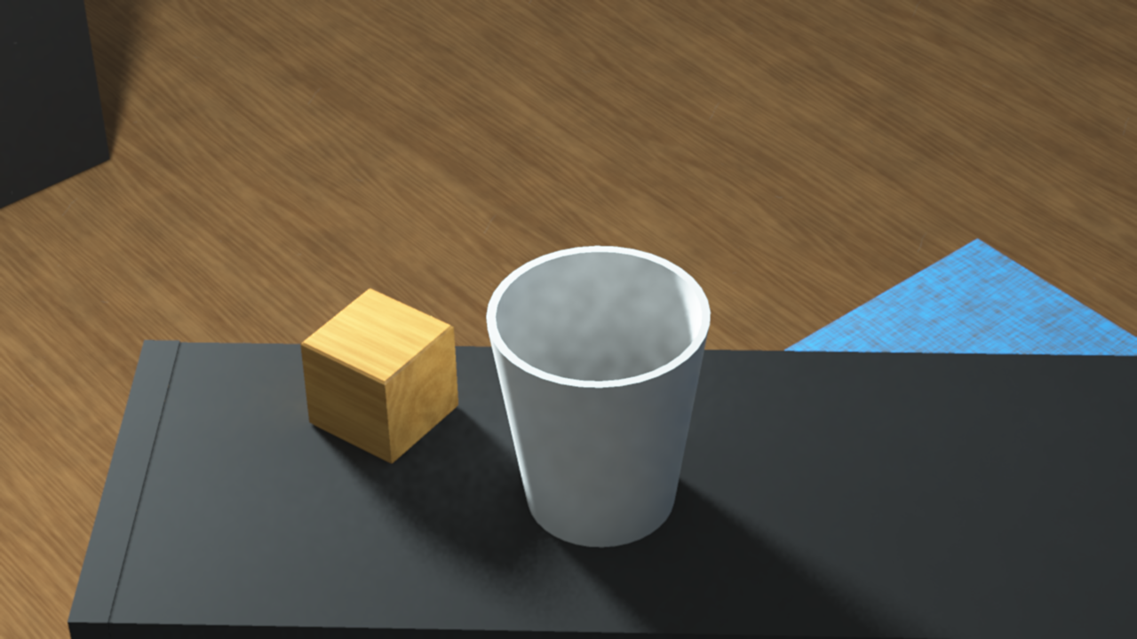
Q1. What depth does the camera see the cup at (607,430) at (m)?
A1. 0.9 m

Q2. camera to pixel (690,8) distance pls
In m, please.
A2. 3.4 m

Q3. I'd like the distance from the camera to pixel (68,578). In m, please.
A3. 2.6 m

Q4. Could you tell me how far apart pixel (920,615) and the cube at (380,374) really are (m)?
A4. 0.2 m

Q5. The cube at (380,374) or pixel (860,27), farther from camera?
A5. pixel (860,27)

